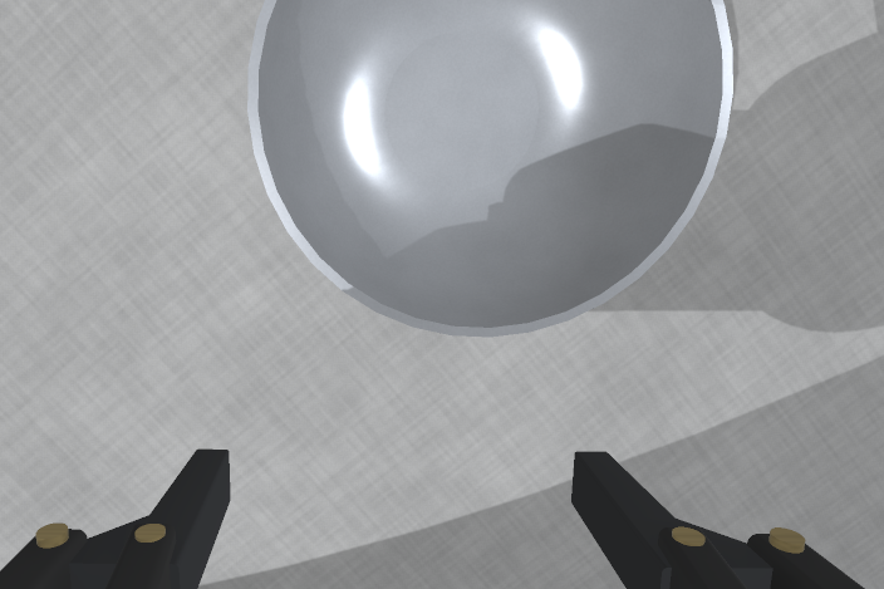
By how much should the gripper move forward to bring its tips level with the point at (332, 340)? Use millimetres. 115 mm
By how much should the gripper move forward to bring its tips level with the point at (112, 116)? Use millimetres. 113 mm
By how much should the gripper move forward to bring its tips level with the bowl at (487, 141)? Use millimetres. 112 mm
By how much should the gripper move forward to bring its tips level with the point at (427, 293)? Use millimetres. 84 mm
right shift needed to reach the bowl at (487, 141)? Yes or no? yes
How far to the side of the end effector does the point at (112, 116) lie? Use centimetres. left: 9.6 cm
